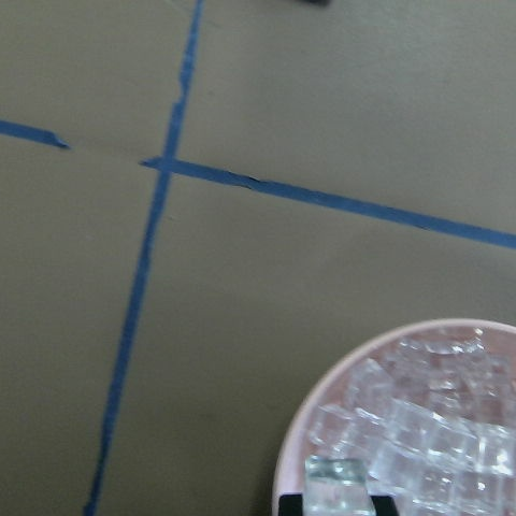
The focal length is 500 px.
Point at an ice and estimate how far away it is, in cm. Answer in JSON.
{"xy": [337, 491], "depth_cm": 15.2}
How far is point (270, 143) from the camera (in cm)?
36.4
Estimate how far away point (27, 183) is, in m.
0.37
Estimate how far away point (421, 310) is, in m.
0.36
